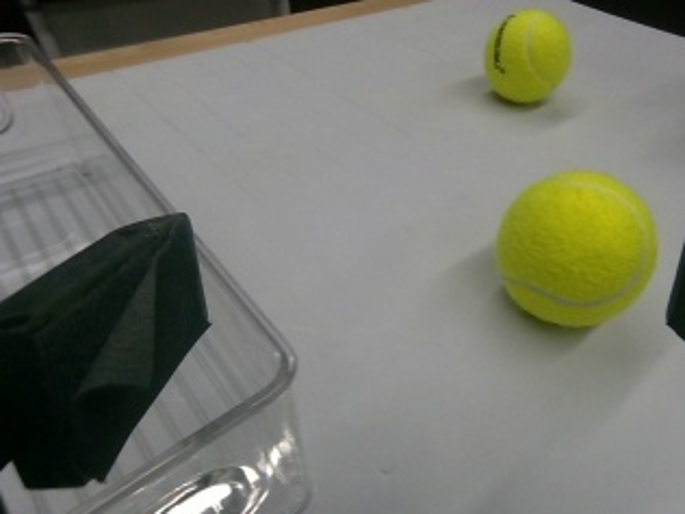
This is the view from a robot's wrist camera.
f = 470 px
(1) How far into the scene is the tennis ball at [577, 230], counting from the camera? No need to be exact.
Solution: The camera is 0.17 m from the tennis ball at [577, 230].
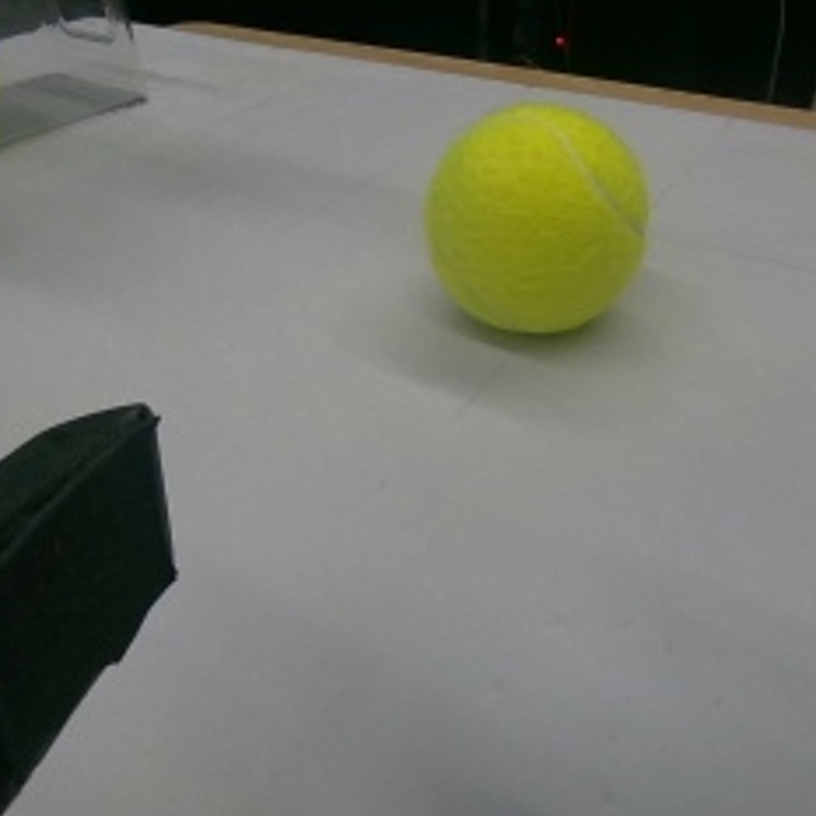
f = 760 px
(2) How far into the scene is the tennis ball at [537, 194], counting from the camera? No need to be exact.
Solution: The camera is 0.20 m from the tennis ball at [537, 194].
